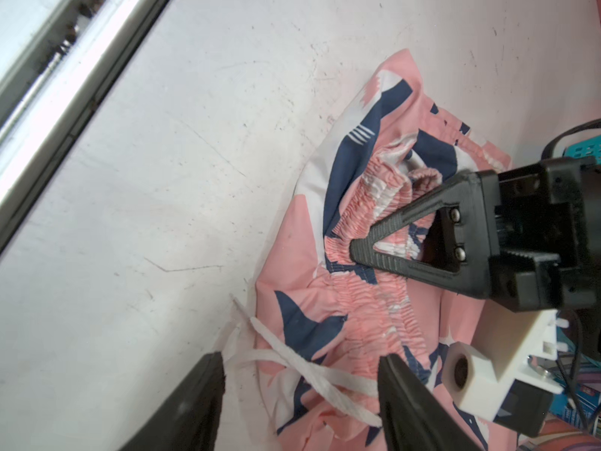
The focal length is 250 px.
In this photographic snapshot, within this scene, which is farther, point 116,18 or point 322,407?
point 322,407

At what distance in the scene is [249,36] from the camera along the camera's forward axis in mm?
139

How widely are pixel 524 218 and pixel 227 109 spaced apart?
16.7cm

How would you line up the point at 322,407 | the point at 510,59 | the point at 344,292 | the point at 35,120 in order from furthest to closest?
the point at 510,59
the point at 344,292
the point at 322,407
the point at 35,120

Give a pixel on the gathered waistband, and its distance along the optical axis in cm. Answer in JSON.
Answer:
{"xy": [367, 312], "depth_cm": 15.1}

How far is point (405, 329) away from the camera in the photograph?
158 mm

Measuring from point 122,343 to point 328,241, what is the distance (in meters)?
0.119

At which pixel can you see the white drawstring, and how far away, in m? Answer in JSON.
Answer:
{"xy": [296, 363], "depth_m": 0.132}

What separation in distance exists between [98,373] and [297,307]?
0.320ft

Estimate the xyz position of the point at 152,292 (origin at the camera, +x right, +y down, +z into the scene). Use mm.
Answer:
(-72, 31, 127)

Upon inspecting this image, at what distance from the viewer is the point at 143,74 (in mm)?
117

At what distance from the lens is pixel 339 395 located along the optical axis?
125 mm

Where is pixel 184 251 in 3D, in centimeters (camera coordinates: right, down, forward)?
(-5.9, 1.2, 13.2)

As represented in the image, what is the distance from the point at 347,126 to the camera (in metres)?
0.157

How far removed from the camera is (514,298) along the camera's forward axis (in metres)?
0.120

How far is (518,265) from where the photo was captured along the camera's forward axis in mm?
123

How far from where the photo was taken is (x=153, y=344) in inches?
5.08

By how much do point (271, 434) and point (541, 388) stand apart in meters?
0.166

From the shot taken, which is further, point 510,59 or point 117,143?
point 510,59
